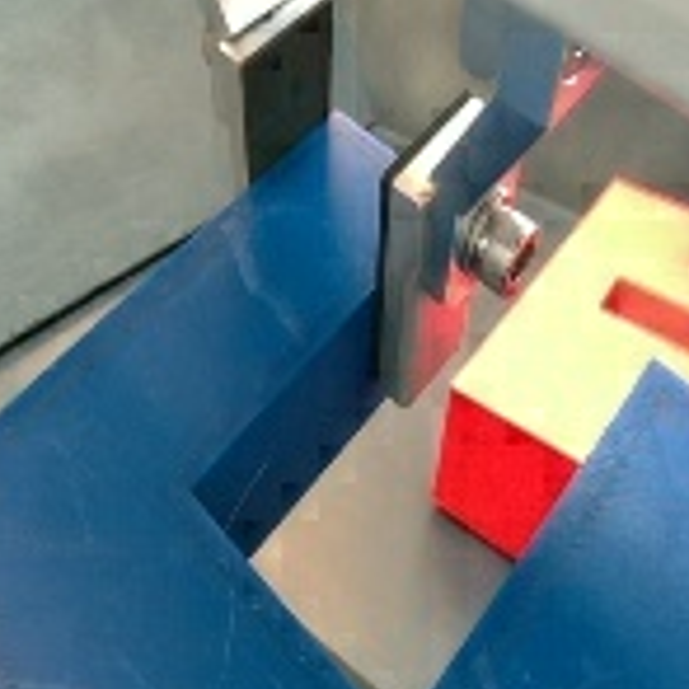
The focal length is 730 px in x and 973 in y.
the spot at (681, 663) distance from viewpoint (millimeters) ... 99
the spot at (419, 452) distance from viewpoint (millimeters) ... 370
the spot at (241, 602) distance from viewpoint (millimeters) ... 101
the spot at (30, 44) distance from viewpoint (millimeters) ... 439
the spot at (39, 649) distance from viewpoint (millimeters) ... 98
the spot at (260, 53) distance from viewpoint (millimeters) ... 134
